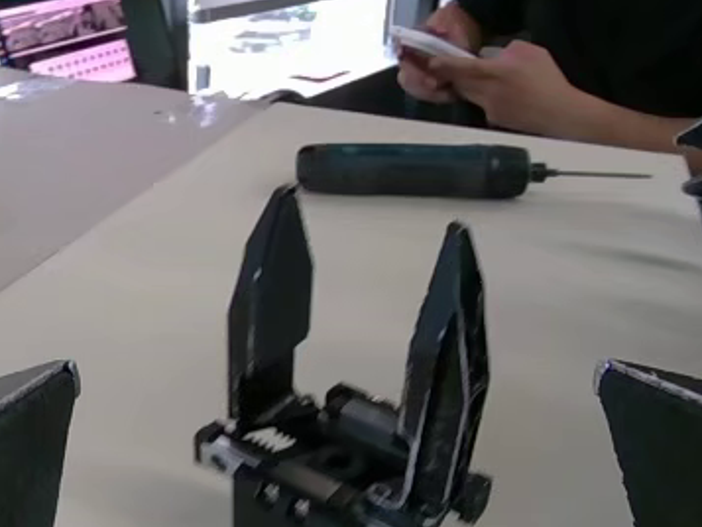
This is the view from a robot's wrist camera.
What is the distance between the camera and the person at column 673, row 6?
About 0.902 meters from the camera.
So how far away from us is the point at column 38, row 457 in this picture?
It's about 0.083 meters away.
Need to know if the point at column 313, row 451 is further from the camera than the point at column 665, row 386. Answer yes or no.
yes
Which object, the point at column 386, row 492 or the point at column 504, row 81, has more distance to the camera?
Looks like the point at column 504, row 81.
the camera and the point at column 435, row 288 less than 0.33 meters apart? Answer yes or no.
yes
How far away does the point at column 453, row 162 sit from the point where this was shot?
Somewhere near 0.569 meters.
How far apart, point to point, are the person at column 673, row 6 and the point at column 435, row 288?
I'd say 0.834 meters.
